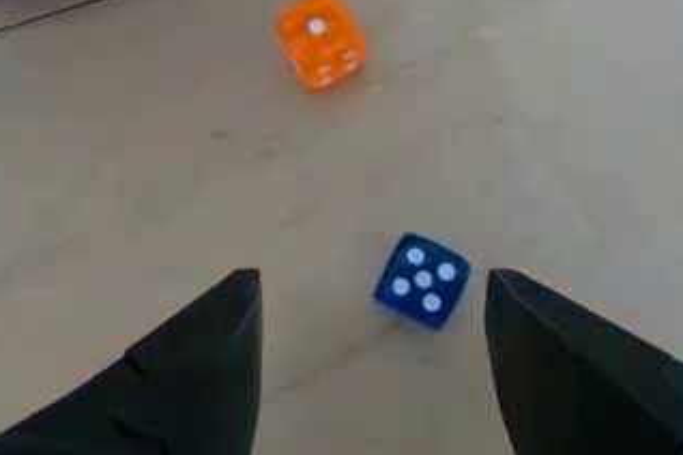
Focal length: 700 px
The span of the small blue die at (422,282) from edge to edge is 1.4 centimeters.
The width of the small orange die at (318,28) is 1.5 centimeters.
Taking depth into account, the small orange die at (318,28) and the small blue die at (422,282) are 5.3 centimeters apart.
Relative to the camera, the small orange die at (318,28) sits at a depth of 13.6 centimeters.
